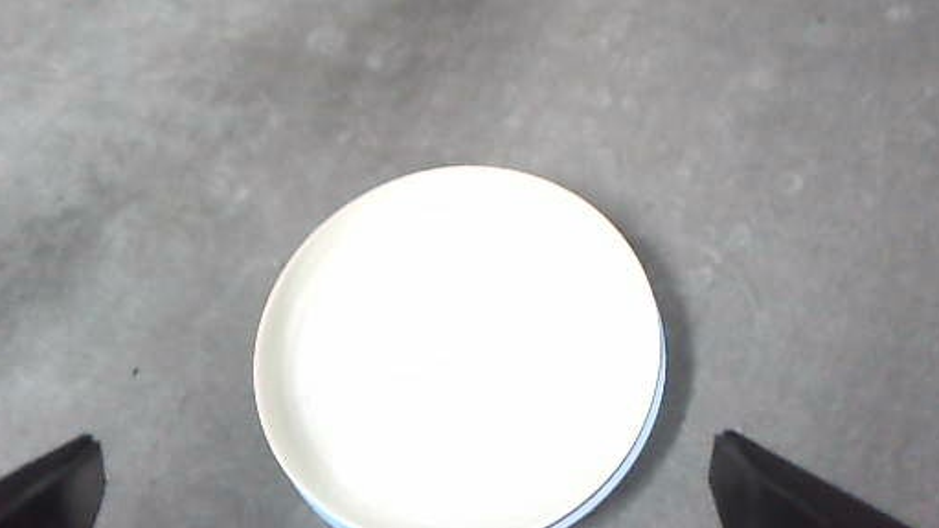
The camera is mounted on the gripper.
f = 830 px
Input: does the white plate at (458, 372) fall within 20 cm of gripper tips
A: Yes
B: No
Output: B
